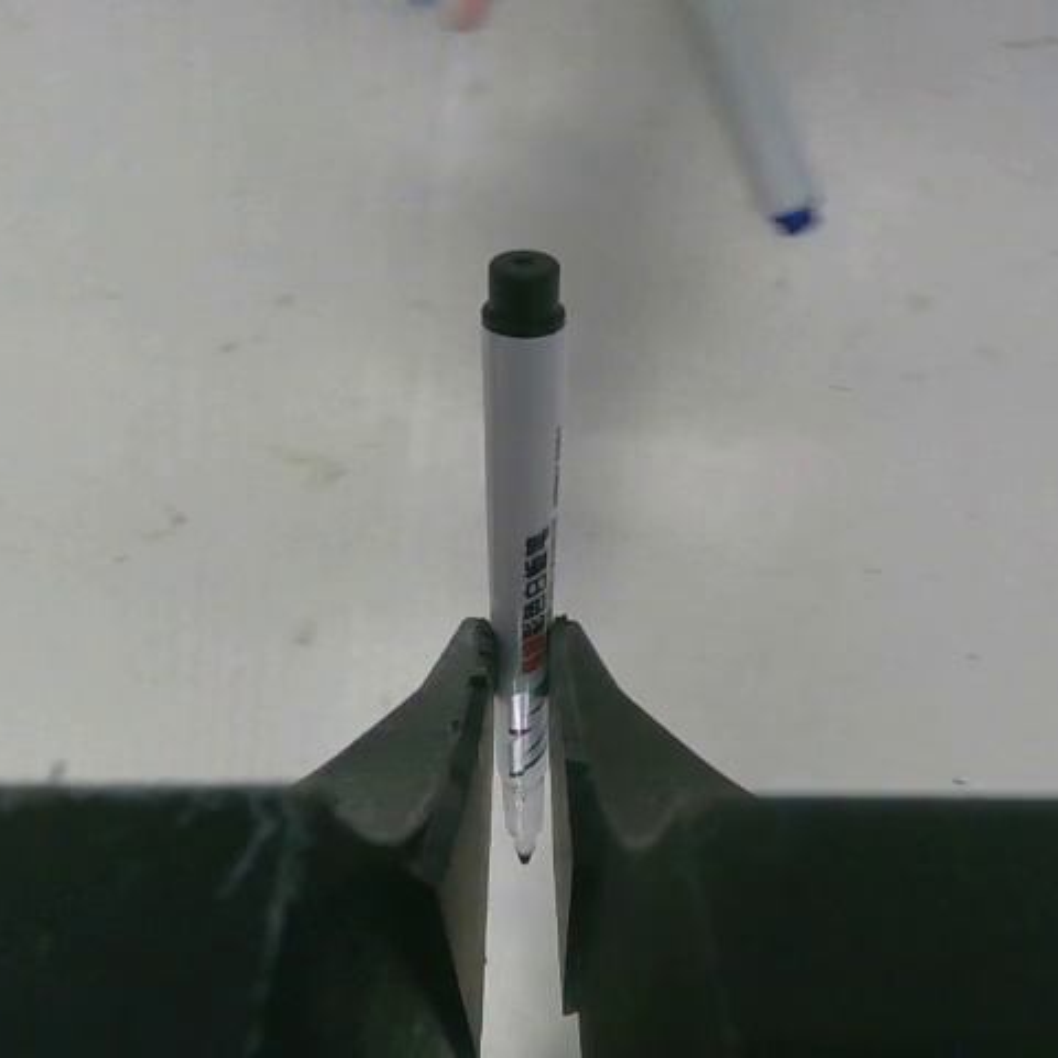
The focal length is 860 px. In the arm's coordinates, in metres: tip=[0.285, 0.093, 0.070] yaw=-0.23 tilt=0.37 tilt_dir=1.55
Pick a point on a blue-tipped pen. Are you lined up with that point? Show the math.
Blue-tipped pen: pixel (761, 111)
Going straight down, the gripper lands at: (545, 498)
Error right in the image ≈ 0.038 m
Error up in the image ≈ 0.081 m
Image right, in the arm's axes = (cos(yaw), sin(yaw)) = (cos(-0.23), sin(-0.23)) = (0.974, -0.228)
Image up, in the arm's axes = (-sin(yaw), cos(yaw)) = (0.228, 0.974)
Move = error right × image right + error up × image up = 0.038 × (0.974, -0.228) + 0.081 × (0.228, 0.974) = (0.055, 0.070) m
New position = tip + move = (0.285, 0.093) + (0.055, 0.070) = (0.340, 0.163) m
Length of the move = √(0.055² + 0.070²) = 0.089 m
Lined up (within 0.02 m)? 0.089 ≥ 0.02, so no
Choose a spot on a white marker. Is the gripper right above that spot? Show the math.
White marker: pixel (525, 486)
Going straight down, the gripper lands at: (545, 498)
Error right in the image ≈ 0.002 m
Error up in the image ≈ 0.036 m
Image right, in the arm's axes = (cos(yaw), sin(yaw)) = (cos(-0.23), sin(-0.23)) = (0.974, -0.228)
Image up, in the arm's axes = (-sin(yaw), cos(yaw)) = (0.228, 0.974)
Move = error right × image right + error up × image up = 0.002 × (0.974, -0.228) + 0.036 × (0.228, 0.974) = (0.010, 0.035) m
New position = tip + move = (0.285, 0.093) + (0.010, 0.035) = (0.295, 0.128) m
Length of the move = √(0.010² + 0.035²) = 0.036 m
Lined up (within 0.02 m)? 0.036 ≥ 0.02, so no
